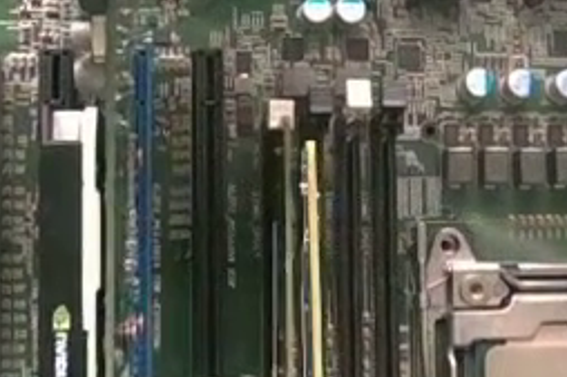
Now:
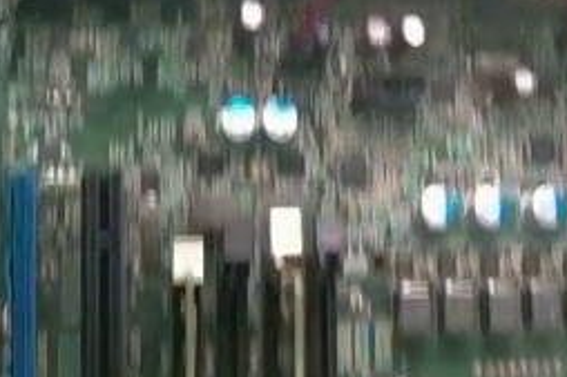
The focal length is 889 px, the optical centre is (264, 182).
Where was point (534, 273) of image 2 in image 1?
[557, 139]
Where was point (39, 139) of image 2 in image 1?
[152, 28]
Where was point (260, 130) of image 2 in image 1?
[334, 19]
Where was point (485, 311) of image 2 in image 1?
[517, 168]
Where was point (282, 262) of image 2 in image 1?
[353, 125]
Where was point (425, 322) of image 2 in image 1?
[468, 177]
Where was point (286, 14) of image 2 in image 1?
out of view
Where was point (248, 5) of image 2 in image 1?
out of view
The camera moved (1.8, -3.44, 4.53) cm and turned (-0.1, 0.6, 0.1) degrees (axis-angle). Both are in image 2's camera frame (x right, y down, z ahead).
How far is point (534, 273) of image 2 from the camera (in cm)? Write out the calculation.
Match in image 1: (557, 139)
Lens distortion: small
With the camera's turn undone = (557, 139) rotated by (0.1, -0.6, -0.1) degrees = (547, 137)
Disparity in y = 137 − 273 = -136 px
Pixels from centre = 137 − 182 = -45 px
Depth = (focal length × move down − pixels from centre × move ahead) / disparity = (889 × (-3.44) − (-45) × 4.53) / (-136) = (-3058.16 − (-203.85)) / (-136) = -2854.31 / (-136) = 21.0 cm
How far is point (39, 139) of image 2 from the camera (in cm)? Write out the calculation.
Match in image 1: (152, 28)
Lens distortion: small
With the camera's turn undone = (152, 28) rotated by (0.1, -0.6, -0.1) degrees = (142, 26)
Disparity in y = 26 − 139 = -113 px
Pixels from centre = 26 − 182 = -156 px
Depth = (focal length × move down − pixels from centre × move ahead) / disparity = (889 × (-3.44) − (-156) × 4.53) / (-113) = (-3058.16 − (-706.68)) / (-113) = -2351.48 / (-113) = 20.8 cm
